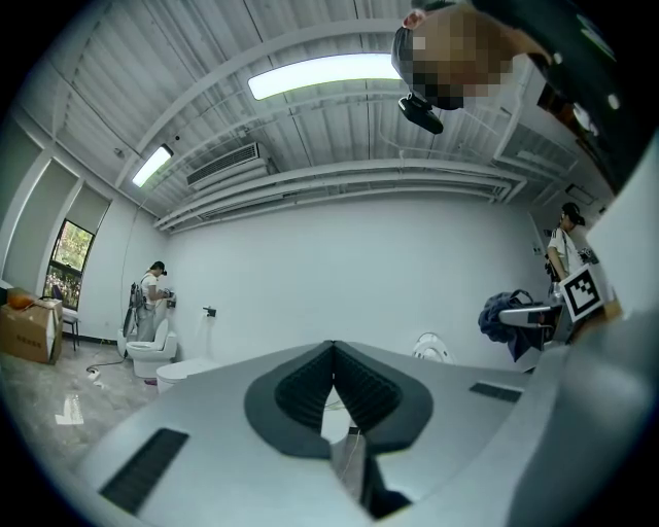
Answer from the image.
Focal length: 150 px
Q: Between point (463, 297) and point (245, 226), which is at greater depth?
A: Point (245, 226).
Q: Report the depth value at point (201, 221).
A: 7.3 feet.
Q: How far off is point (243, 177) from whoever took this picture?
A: 5.1 feet.
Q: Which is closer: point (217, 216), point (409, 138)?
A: Point (409, 138).
